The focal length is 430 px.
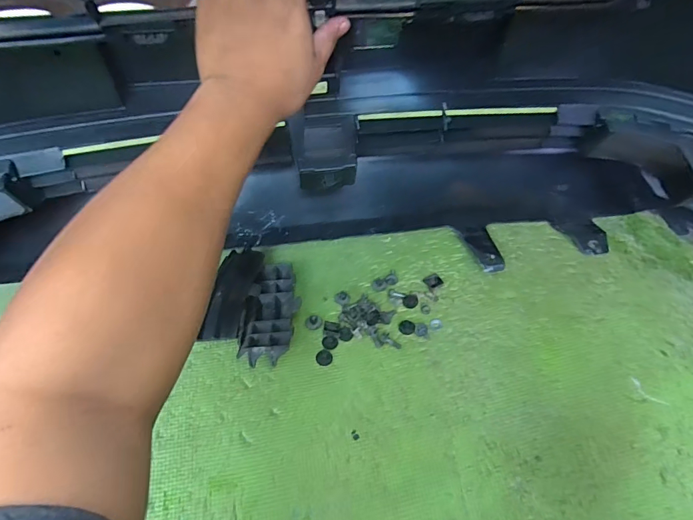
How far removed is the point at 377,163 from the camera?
644 millimetres

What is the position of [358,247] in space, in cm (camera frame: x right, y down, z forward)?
(1.7, -1.8, 62.1)

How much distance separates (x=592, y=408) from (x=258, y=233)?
0.453 m

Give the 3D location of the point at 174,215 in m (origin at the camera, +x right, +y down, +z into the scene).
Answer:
(-0.098, -0.025, 0.243)

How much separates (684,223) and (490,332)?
1.332 ft

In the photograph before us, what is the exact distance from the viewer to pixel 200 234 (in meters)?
0.258

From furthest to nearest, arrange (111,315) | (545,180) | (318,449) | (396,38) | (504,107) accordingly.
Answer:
(545,180) > (504,107) > (396,38) > (318,449) > (111,315)

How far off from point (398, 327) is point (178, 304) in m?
0.330

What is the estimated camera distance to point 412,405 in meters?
0.468

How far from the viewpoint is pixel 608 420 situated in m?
0.450

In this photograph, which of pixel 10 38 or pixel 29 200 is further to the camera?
pixel 29 200

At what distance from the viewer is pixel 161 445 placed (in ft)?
1.402

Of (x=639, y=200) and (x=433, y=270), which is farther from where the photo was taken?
(x=639, y=200)

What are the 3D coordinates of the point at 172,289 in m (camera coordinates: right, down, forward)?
(-0.095, 0.016, 0.233)

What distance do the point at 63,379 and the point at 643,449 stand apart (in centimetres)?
51.0

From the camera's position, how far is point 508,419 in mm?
455

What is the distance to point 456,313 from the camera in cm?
53.7

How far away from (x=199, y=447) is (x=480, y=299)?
0.368m

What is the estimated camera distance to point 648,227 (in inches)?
25.24

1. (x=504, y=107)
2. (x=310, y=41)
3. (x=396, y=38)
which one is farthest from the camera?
(x=504, y=107)

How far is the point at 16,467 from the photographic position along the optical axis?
0.156m

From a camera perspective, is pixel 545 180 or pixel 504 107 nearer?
pixel 504 107

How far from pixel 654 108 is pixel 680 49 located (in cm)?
17.1
